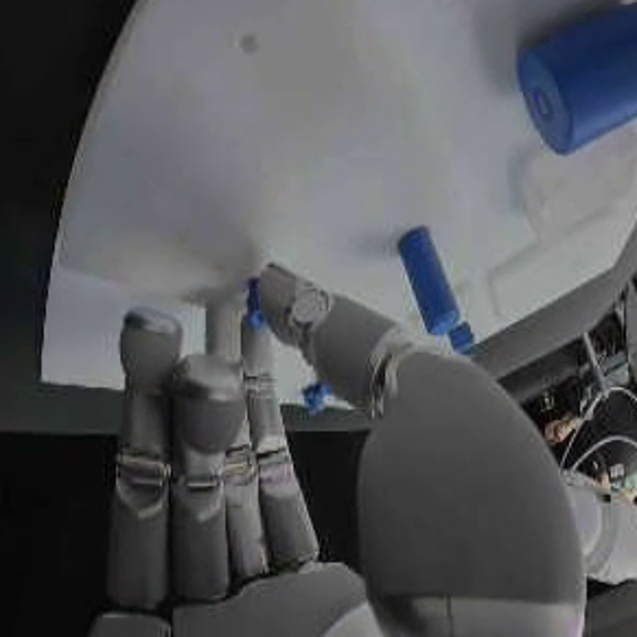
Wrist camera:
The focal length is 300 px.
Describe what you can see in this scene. My grey jointed hand is reaching over a pale, curved-edged surface, with the thumb and fingers close together. Several blue items are around it, including a large cylinder at the top right, a thinner one nearer the middle and some small pieces by my fingers. The surroundings are dark, with some wires and electronic-looking parts at the right edge.
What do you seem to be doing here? Apparently picking up or handling a small blue part.
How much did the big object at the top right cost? I can't tell from the photo.
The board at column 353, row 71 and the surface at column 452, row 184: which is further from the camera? surface at column 452, row 184
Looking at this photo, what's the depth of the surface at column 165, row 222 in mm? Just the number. 95
